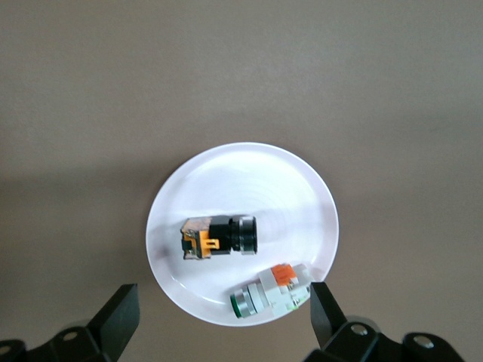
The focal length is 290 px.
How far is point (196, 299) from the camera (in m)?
0.291
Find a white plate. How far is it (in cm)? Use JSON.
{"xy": [259, 180], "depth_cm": 28.2}
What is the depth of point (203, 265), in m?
0.291
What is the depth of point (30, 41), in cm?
24.2
